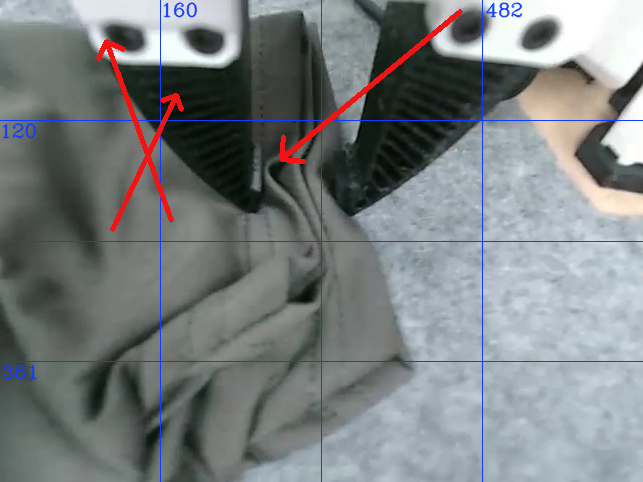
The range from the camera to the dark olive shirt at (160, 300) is 10.6 centimetres.
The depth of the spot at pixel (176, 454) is 9.1 centimetres.
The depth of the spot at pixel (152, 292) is 10.7 centimetres.
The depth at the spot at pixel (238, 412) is 9.5 centimetres.
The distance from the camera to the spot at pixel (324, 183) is 12.0 centimetres.
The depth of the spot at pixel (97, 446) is 8.9 centimetres.
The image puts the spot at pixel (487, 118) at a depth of 13.8 centimetres.
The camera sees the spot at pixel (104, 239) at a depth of 11.2 centimetres.
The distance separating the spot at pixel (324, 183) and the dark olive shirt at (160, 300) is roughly 5.0 centimetres.
